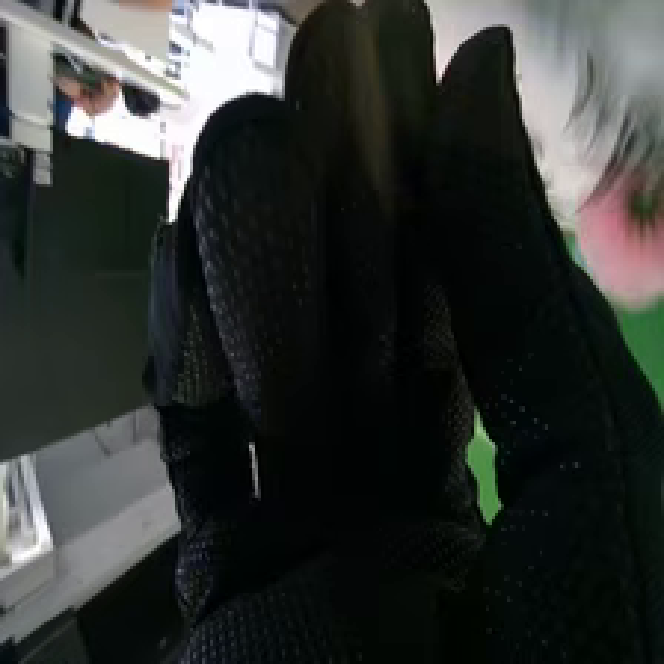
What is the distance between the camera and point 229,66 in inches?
107.37

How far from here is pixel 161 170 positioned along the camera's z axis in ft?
2.761

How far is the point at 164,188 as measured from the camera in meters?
0.854

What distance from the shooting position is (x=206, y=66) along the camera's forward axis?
110.12 inches

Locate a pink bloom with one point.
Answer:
[626,238]

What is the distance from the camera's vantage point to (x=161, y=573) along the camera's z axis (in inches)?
104.96
